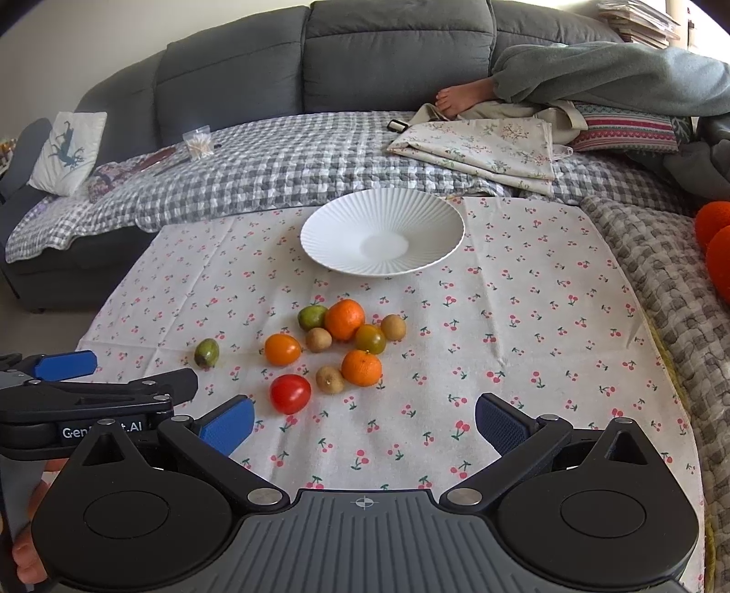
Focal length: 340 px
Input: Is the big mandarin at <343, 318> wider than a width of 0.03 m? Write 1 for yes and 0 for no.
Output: 1
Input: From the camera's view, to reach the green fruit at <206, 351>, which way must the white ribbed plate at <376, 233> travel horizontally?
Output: left
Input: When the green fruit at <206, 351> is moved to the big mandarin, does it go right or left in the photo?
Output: right
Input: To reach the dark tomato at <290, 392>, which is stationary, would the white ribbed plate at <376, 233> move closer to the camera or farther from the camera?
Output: closer
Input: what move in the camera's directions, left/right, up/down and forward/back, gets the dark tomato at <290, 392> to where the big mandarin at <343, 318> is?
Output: 0.045 m right / 0.066 m up / 0.049 m forward
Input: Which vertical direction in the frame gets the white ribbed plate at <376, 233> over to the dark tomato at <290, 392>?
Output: down
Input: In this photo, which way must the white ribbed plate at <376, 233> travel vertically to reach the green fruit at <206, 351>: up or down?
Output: down
